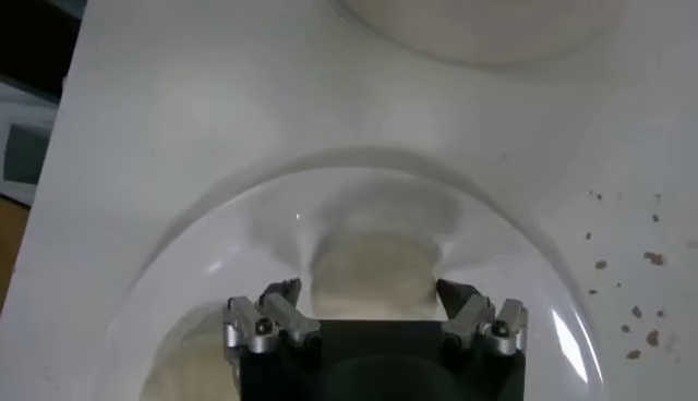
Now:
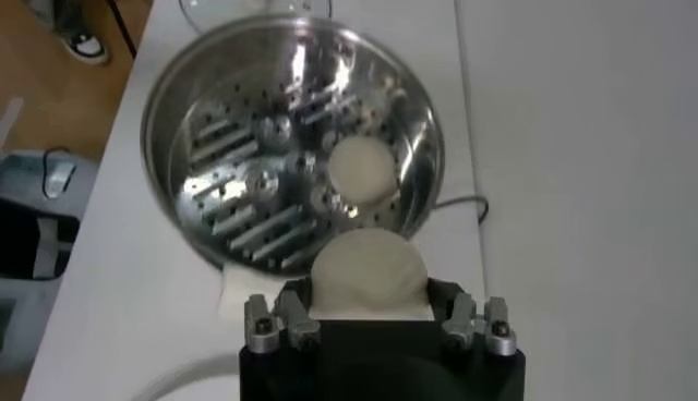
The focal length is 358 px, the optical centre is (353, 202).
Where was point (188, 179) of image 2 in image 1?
out of view
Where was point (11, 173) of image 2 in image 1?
out of view
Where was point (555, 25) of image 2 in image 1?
out of view
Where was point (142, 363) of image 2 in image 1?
[216, 146]
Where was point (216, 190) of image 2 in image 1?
out of view
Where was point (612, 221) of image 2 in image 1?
out of view
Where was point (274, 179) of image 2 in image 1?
out of view
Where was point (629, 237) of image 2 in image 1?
out of view
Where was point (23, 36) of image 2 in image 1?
out of view
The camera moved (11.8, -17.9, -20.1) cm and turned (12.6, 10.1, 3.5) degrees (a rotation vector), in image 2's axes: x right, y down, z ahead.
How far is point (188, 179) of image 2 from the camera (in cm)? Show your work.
In image 1: out of view, so can't triangulate
Estimated depth ≈ 38.8 cm
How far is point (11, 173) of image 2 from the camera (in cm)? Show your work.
In image 1: out of view, so can't triangulate
Estimated depth ≈ 99.2 cm
